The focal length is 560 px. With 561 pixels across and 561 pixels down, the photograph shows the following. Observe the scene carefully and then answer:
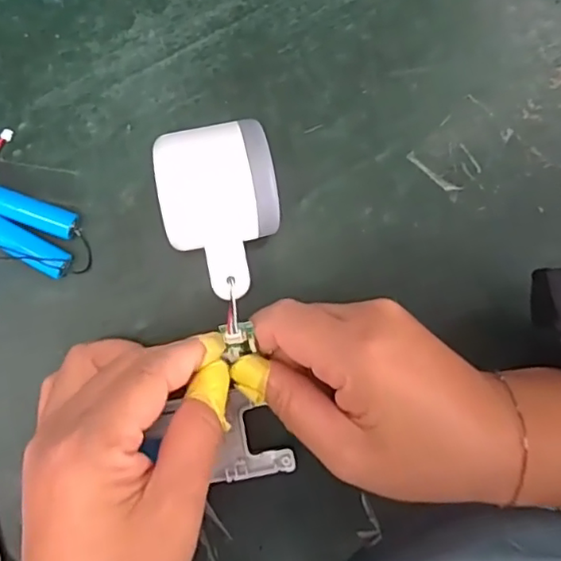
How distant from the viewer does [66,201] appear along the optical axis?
29.3 centimetres

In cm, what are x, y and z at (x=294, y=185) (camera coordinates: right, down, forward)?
(0.7, -5.6, 31.0)

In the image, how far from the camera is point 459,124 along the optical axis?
0.32m

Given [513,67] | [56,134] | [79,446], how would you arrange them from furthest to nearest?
[513,67] > [56,134] > [79,446]

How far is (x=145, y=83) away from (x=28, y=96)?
6.7 centimetres

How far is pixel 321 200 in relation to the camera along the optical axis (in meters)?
0.31

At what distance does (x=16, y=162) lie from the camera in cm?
29.0

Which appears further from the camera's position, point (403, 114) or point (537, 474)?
point (403, 114)

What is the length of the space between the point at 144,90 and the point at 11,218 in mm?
101

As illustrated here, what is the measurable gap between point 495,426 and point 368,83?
18.5 centimetres

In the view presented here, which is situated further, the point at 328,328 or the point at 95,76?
the point at 95,76

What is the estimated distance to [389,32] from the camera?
1.044ft

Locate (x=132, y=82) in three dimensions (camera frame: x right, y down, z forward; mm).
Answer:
(-87, -116, 300)

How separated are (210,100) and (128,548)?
0.21 metres

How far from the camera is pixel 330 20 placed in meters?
0.31

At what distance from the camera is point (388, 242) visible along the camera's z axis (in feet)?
1.02

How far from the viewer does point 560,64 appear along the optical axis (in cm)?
32.9

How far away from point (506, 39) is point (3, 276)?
32.0 cm

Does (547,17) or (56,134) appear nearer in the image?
(56,134)

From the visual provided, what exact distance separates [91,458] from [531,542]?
18.6 centimetres

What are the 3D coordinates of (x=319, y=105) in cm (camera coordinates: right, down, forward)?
(2.2, -10.3, 31.2)

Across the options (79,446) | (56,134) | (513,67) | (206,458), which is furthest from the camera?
(513,67)

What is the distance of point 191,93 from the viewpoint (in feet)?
1.00
